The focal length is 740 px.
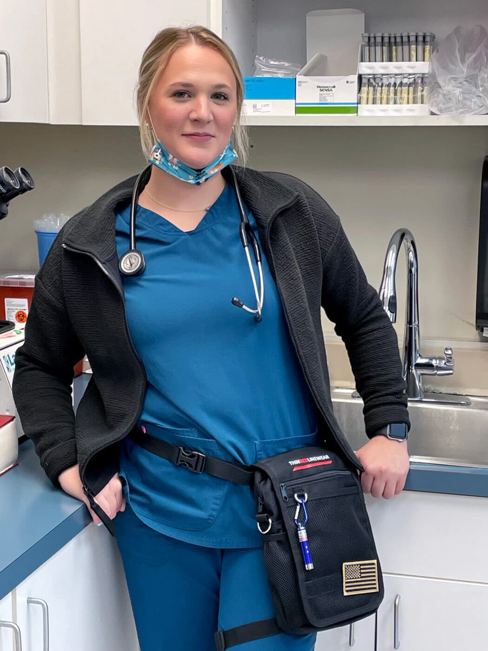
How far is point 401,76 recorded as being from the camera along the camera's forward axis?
5.32ft

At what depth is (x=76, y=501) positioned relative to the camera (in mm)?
1156

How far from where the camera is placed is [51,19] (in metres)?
1.72

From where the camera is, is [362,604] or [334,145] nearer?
[362,604]

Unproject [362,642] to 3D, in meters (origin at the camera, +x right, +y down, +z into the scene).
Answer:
(0.23, 0.61, 1.43)

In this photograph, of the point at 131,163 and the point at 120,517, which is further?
the point at 131,163

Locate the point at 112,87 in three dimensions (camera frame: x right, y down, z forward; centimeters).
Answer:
(-30, -55, 170)

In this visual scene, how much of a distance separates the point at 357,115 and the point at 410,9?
0.42 meters

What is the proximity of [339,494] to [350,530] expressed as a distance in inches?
2.2

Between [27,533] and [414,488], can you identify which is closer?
[27,533]

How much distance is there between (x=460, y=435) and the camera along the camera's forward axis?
1.76 metres

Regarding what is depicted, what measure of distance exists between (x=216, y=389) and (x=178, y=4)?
3.16ft

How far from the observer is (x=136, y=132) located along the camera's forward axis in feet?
6.65

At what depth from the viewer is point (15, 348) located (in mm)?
1404

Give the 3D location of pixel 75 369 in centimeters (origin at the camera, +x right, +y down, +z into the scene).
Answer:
(-40, 11, 177)

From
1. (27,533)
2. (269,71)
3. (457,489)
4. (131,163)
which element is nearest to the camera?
(27,533)

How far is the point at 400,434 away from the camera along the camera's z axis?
1234 millimetres

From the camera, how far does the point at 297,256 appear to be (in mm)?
1146

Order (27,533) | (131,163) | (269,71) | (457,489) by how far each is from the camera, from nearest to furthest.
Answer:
(27,533), (457,489), (269,71), (131,163)

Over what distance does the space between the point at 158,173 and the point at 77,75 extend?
0.68 m

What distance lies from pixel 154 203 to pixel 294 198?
223 mm

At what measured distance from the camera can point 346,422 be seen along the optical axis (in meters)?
1.80

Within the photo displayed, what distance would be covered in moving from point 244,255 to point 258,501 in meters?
0.37
